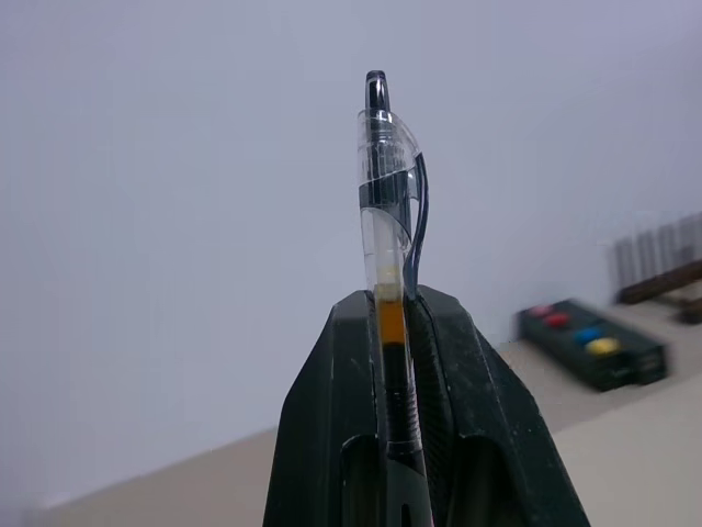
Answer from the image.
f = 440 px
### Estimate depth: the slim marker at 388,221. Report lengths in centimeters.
9.5 cm

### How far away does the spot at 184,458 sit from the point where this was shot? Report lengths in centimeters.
53.6 cm

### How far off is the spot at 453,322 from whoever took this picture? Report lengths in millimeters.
77 mm

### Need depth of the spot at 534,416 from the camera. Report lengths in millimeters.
62 mm

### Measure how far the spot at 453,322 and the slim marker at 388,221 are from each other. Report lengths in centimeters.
2.9 cm

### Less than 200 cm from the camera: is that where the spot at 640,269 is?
yes

